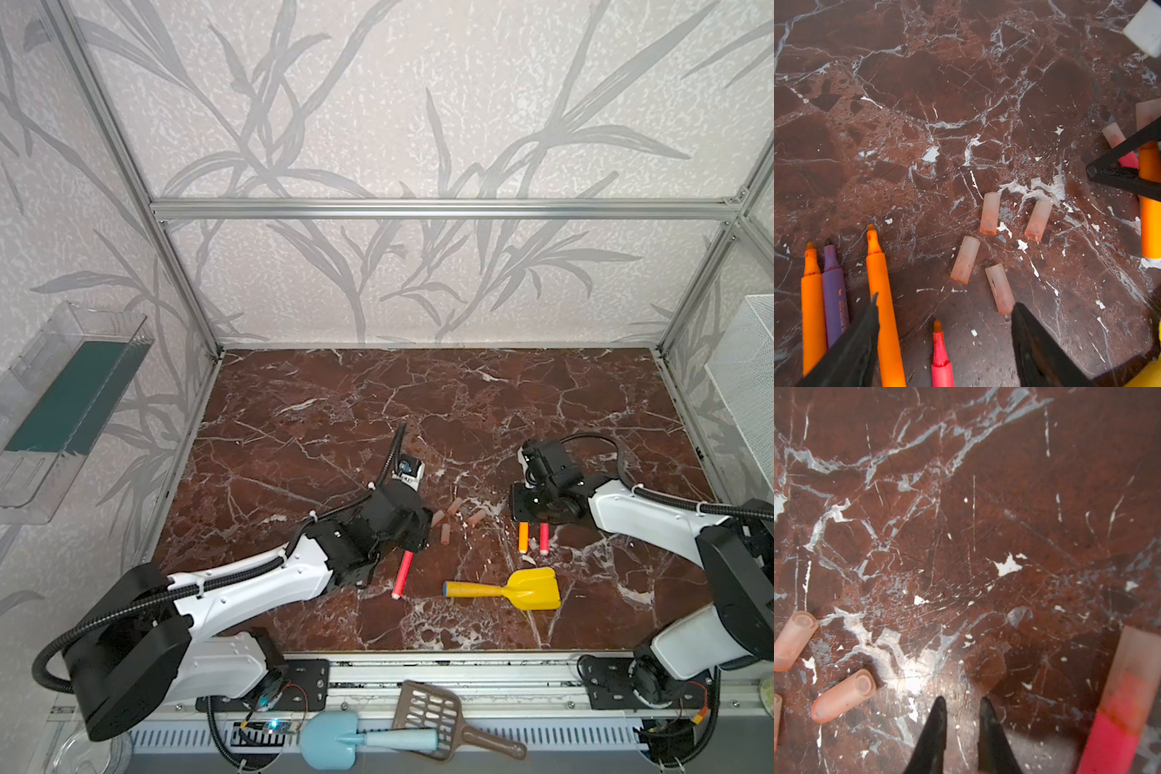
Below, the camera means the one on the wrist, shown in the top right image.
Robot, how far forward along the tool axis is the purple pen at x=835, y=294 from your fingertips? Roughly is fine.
5 cm
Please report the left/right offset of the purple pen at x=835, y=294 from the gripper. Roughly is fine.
left 8 cm
